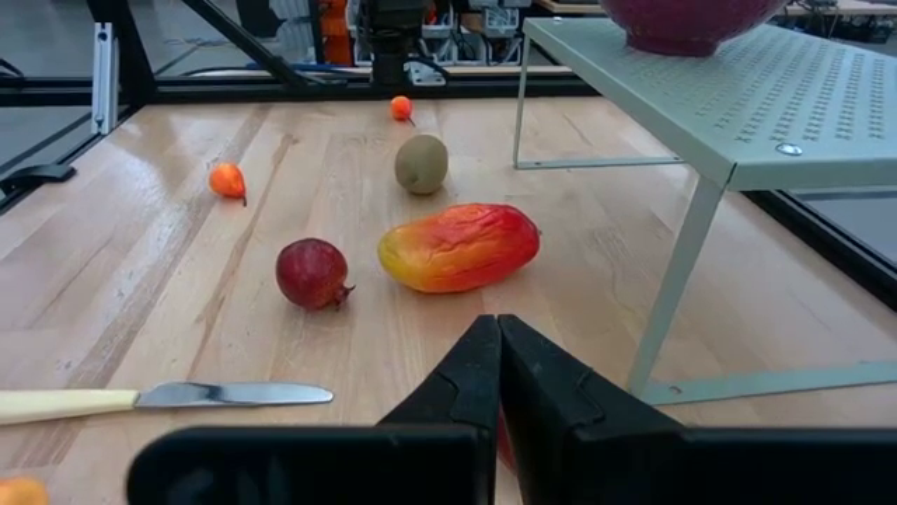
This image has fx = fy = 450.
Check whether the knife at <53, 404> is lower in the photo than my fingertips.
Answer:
Yes.
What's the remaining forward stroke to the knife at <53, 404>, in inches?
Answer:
Approx. 4.2 in.
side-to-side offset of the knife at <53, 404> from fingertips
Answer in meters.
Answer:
Roughly 0.231 m left.
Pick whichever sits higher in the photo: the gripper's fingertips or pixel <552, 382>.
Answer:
The gripper's fingertips are higher in the photo.
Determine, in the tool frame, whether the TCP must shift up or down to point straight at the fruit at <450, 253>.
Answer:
Go down.
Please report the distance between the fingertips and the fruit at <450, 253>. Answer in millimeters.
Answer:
About 209 mm straight-line.
